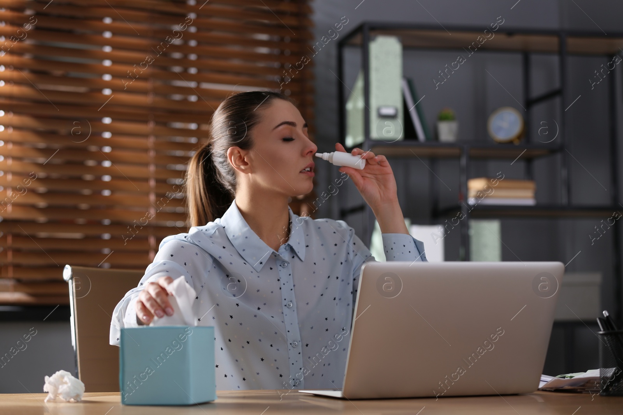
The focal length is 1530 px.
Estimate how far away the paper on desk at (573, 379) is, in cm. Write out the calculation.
Opposite edges: (540, 382), (600, 379)
Real size: about 9.2 cm
Size in pixels = sqrt((600 - 540)^2 + (382 - 379)^2) = 60 px
Distance from the camera = focal length * real size / size in pixels = 1530 * 9.2 / 60 = 234.6 cm
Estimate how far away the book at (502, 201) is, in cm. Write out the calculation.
Opposite edges: (468, 201), (535, 201)
Real size: about 15.6 cm
Size in pixels = 535 - 468 = 67 px
Distance from the camera = focal length * real size / size in pixels = 1530 * 15.6 / 67 = 356.2 cm
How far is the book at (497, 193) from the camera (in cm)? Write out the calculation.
Opposite edges: (468, 192), (534, 193)
Real size: about 15.3 cm
Size in pixels = sqrt((534 - 468)^2 + (193 - 192)^2) = 66 px
Distance from the camera = focal length * real size / size in pixels = 1530 * 15.3 / 66 = 354.7 cm
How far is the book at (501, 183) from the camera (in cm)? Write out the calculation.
Opposite edges: (467, 183), (535, 183)
Real size: about 15.6 cm
Size in pixels = 535 - 467 = 68 px
Distance from the camera = focal length * real size / size in pixels = 1530 * 15.6 / 68 = 351.0 cm
